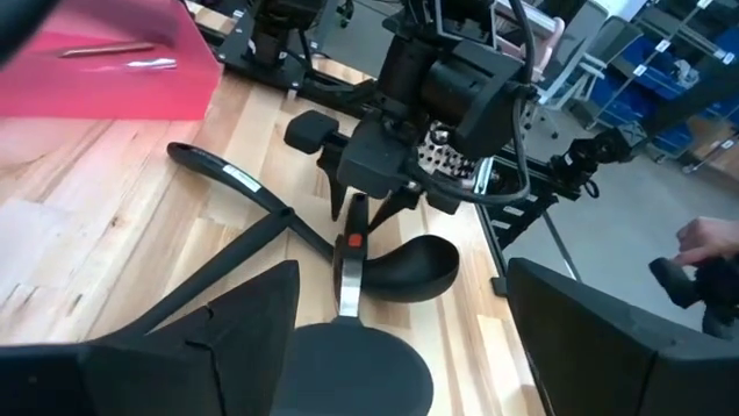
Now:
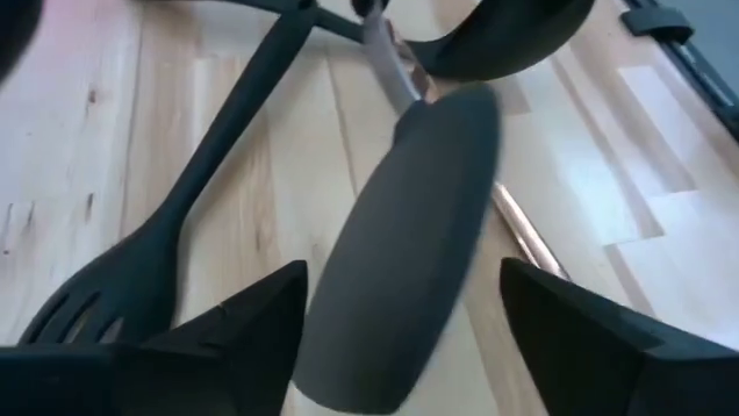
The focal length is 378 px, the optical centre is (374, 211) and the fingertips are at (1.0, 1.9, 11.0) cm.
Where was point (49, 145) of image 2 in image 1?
[67, 247]
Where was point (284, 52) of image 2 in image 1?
[259, 242]
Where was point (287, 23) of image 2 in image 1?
[269, 223]
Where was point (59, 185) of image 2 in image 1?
[61, 280]
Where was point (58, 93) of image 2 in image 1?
[91, 211]
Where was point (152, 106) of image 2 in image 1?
[153, 242]
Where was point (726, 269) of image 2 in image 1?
out of view
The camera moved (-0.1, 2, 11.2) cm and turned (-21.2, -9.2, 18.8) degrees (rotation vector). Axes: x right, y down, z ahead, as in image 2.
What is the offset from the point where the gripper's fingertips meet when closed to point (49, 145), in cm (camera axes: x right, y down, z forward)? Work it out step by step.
Match in image 1: (67, 247)
Lens distortion: small
Without the rotation = (67, 247) rotated by (21.2, 9.2, -18.8) degrees = (161, 189)
Parallax in x = 161 − 49 = 112 px
Pixels from centre = 161 − 374 = -213 px
Depth = (focal length × move right − pixels from centre × move ahead) ÷ parallax = (378 × (-0.1) − (-213) × 11.2) ÷ 112 = (-37.8 − (-2385.6)) ÷ 112 = 2347.8 ÷ 112 = 21.0 cm
Right of the camera ≈ -18.3 cm
Down from the camera ≈ -3.7 cm
Offset = (right, down, depth) − fingertips = (-18.3, -3.7, 21.0) − (1.0, 1.9, 11.0) = (-19.3, -5.6, 10.0) cm
Between the fingers? no
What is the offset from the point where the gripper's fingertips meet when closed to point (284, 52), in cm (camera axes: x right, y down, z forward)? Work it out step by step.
Match in image 1: (259, 242)
Lens distortion: small
Without the rotation = (259, 242) rotated by (21.2, 9.2, -18.8) degrees = (313, 129)
Parallax in y = 129 − 52 = 77 px
Pixels from centre = 129 − 211 = -82 px
Depth = (focal length × move down − pixels from centre × move ahead) ÷ parallax = (378 × 2 − (-82) × 11.2) ÷ 77 = (756 − (-918.4)) ÷ 77 = 1674.4 ÷ 77 = 21.7 cm
Right of the camera = (x − centre x) × depth ÷ focal length = (284 − 374) × 21.7 ÷ 378 = -5.2 cm
Down from the camera = (y − centre y) × depth ÷ focal length = (52 − 211) × 21.7 ÷ 378 = -9.1 cm
Offset = (right, down, depth) − fingertips = (-5.2, -9.1, 21.7) − (1.0, 1.9, 11.0) = (-6.2, -11.0, 10.7) cm
Between the fingers? no
